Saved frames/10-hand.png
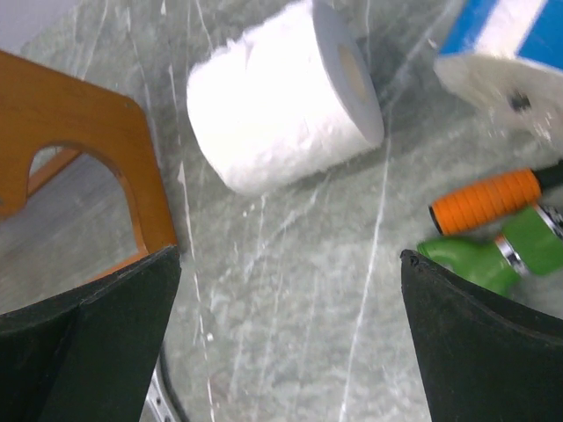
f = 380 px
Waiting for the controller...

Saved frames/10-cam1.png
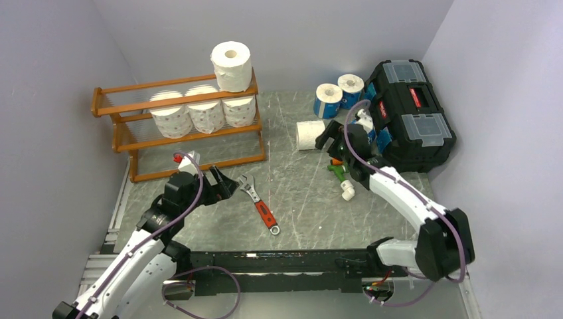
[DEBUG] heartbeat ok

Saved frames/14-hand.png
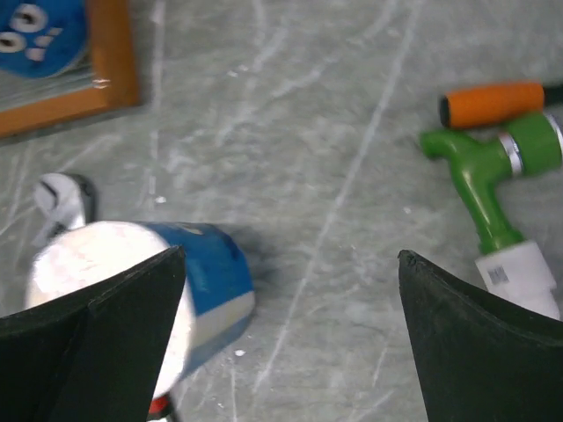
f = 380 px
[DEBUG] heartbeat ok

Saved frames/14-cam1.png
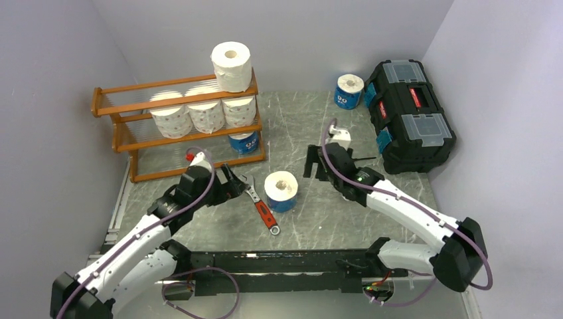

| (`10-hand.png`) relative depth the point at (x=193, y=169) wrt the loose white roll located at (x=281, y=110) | 16.4 centimeters. |
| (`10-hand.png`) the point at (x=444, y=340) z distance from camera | 10.0 centimeters. |
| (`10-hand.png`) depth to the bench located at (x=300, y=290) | 31.8 centimeters. |
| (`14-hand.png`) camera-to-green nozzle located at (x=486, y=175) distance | 24.1 centimeters. |
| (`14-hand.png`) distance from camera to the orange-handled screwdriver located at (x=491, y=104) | 24.3 centimeters. |
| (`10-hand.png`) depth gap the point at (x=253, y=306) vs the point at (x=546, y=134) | 16.2 centimeters. |
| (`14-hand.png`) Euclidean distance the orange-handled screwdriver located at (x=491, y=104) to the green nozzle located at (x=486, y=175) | 4.8 centimeters. |
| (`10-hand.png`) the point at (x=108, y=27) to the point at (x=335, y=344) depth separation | 18.4 centimeters. |
